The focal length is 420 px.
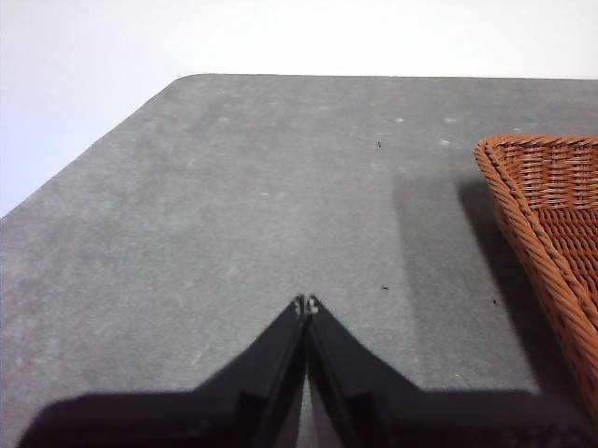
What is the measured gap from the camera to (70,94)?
77.0cm

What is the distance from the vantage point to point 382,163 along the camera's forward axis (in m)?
0.458

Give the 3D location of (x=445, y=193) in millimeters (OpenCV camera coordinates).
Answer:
(140, -29, 404)

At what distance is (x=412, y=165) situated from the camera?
17.80 inches

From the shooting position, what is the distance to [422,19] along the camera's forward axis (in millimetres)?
670

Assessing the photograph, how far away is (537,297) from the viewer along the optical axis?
0.947ft

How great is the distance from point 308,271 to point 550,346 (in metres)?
0.163

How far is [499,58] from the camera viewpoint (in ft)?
2.257

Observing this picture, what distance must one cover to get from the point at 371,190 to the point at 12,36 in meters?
0.703

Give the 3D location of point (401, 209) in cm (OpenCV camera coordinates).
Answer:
(9.2, -1.3, 38.3)

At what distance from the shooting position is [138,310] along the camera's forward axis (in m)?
0.289

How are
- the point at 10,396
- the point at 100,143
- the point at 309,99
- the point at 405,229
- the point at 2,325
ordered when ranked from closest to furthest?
1. the point at 10,396
2. the point at 2,325
3. the point at 405,229
4. the point at 100,143
5. the point at 309,99

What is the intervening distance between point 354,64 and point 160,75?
0.332 meters

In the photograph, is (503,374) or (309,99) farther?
(309,99)

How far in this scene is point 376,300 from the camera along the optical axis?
292 millimetres

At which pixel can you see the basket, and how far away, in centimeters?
[551, 214], 34.9 centimeters

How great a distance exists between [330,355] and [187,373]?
0.181 m

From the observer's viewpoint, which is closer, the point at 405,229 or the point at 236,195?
the point at 405,229
